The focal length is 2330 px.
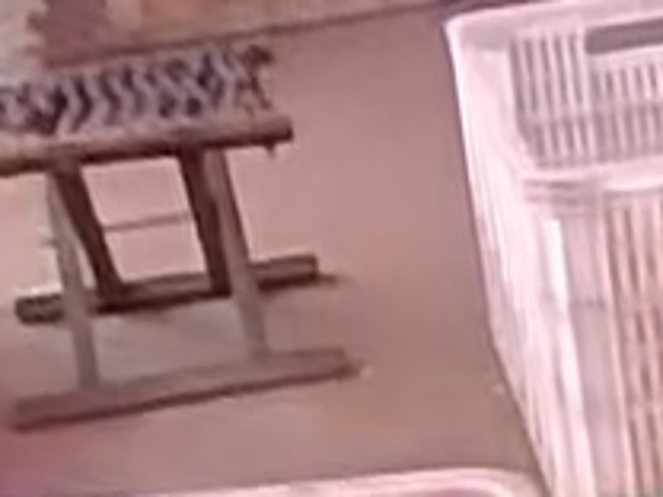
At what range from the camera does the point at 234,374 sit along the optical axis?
1.987m

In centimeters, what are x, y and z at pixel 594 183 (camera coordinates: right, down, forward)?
(17.4, -4.3, 153.8)

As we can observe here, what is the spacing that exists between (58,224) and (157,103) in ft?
0.448

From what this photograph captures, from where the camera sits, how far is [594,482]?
170.4 cm

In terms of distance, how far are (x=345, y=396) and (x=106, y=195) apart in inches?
10.72

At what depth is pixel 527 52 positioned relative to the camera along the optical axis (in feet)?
6.397

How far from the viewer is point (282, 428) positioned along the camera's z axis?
196.5 cm

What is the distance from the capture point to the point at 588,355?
1.635 meters

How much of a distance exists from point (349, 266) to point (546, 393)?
44.5 centimetres

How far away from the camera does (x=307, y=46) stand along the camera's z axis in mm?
2864

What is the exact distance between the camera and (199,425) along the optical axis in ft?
6.487

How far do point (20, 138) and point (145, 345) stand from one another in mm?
222

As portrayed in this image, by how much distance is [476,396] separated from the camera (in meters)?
1.892

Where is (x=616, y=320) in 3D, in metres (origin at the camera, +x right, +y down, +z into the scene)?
(0.198, 0.050, 1.615)

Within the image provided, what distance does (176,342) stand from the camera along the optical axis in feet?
6.820

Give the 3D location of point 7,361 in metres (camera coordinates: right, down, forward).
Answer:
(-0.279, 0.097, 2.063)

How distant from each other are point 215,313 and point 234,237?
7.6 centimetres
